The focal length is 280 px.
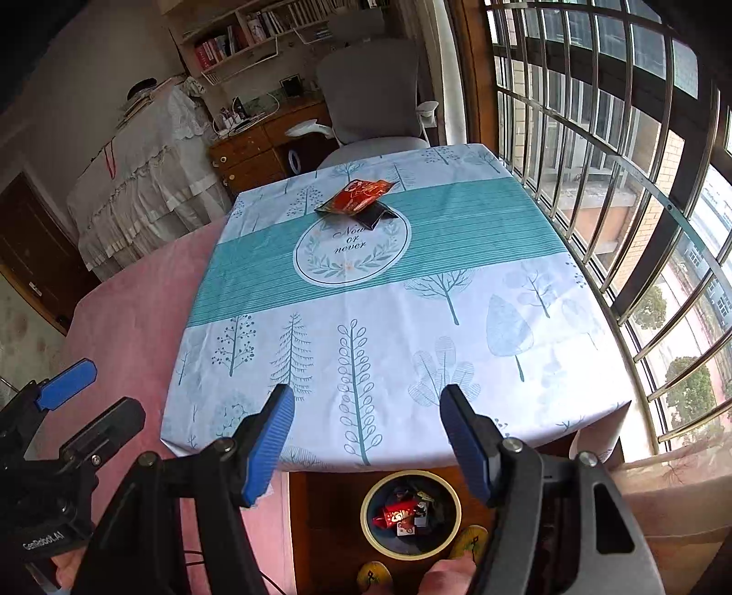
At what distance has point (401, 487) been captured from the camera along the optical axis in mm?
659

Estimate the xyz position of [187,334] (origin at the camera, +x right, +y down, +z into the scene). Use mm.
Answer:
(-326, 35, 434)

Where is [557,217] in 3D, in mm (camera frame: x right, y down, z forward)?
(695, -355, 800)

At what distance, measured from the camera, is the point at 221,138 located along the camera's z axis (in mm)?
1169

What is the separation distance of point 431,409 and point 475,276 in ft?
0.615

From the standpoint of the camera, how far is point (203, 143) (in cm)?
121.6

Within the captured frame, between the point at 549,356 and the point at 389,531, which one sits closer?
the point at 549,356

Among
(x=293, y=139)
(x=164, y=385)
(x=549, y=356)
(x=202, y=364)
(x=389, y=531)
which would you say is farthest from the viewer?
(x=293, y=139)

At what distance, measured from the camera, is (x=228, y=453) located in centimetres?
6.9

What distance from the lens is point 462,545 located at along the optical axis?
23.49 inches

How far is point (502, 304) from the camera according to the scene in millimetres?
321

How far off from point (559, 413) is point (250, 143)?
5.289ft

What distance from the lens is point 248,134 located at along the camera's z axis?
1138 mm

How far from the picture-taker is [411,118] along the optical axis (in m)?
0.994

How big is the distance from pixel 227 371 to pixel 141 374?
1.712 ft

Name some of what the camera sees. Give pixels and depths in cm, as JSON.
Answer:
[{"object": "packet", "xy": [377, 215], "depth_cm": 44.5}, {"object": "wrapper", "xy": [357, 195], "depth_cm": 47.0}]

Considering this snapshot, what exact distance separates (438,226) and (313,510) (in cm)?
93.7

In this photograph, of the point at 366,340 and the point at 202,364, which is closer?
the point at 366,340
